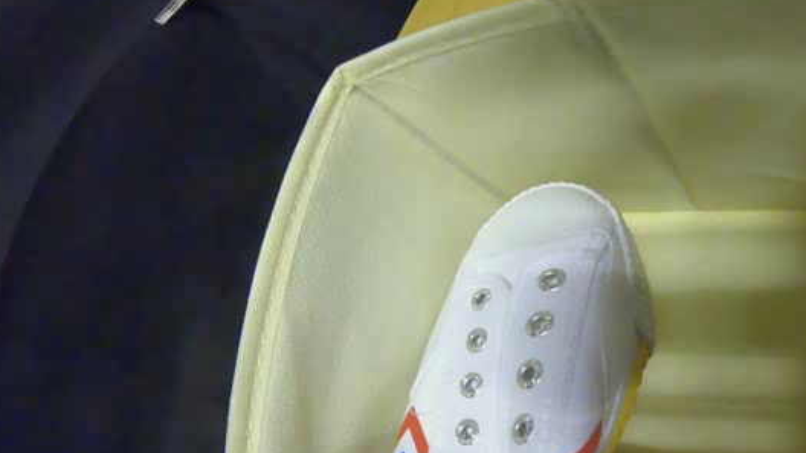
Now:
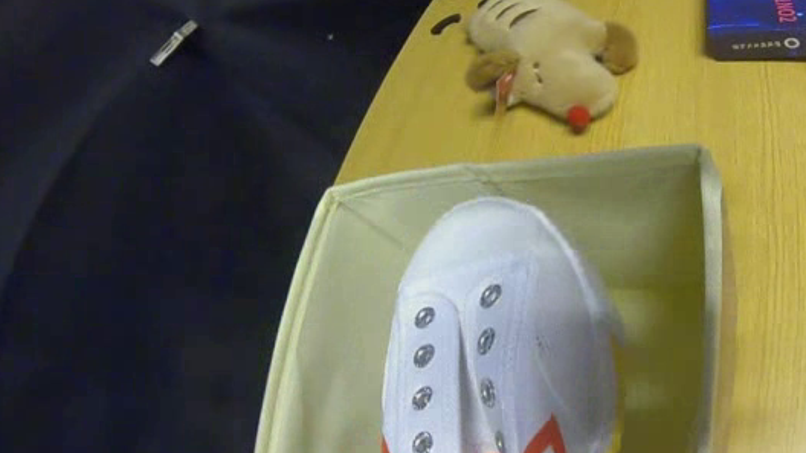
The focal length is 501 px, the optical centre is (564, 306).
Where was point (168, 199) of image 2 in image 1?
[177, 162]
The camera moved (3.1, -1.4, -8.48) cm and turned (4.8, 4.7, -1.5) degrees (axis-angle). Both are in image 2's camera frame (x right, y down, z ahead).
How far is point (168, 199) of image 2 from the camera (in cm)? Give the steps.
In image 1: (177, 162)
Lens distortion: too large to triangulate
Estimated depth: about 57.4 cm
